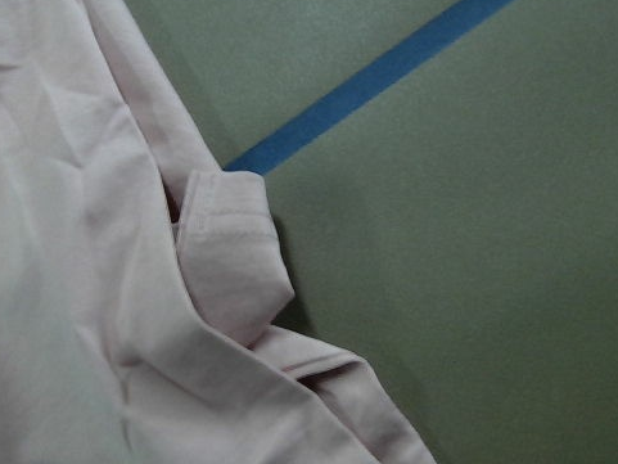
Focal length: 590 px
Operator: Estimate how far the spot at pixel <5, 238> lies from the spot at pixel <583, 257> in the physical scene.
Robot: 17.3 centimeters
Operator: camera to the spot at pixel <13, 73> distance pls
Robot: 20.4 centimeters
Operator: the depth at the spot at pixel <163, 43>?
Robot: 20.4 centimeters
Operator: Distance of the spot at pixel <0, 364> from the lens?
Robot: 18.6 centimeters
Operator: the camera and the spot at pixel <5, 238> less than 10 centimeters apart?
Robot: no
Operator: What distance separates the spot at pixel <364, 84> from the spot at pixel <271, 384>?
Robot: 9.5 centimeters
Operator: Camera distance of the spot at pixel <583, 257>?
Robot: 16.3 centimeters
Operator: The spot at pixel <271, 384> is how far from the camera?
Robot: 16.9 centimeters
